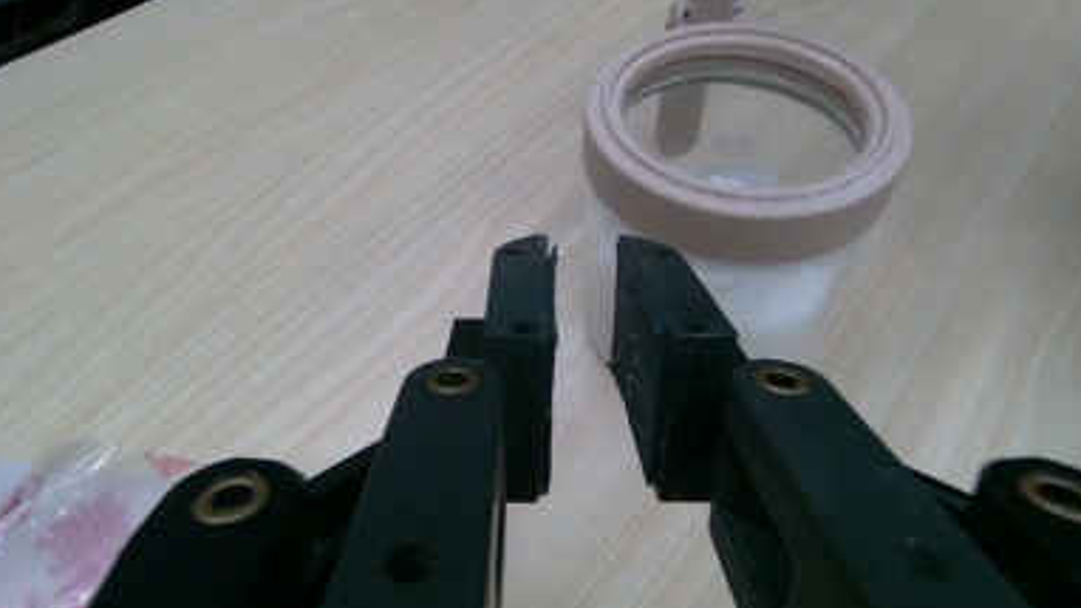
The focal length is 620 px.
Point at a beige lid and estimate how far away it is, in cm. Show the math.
Pixel: (745, 224)
Endpoints: (587, 117), (897, 169)
Apparent size = √((897 - 587)² + (169 - 117)²) = 314 px
Actual size ≈ 7.2 cm
Depth = focal length · actual size / apparent size = 620 · 7.2 / 314 = 14.2 cm
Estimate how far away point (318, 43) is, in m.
0.36
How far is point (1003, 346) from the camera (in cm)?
21.3
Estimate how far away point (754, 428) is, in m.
0.07
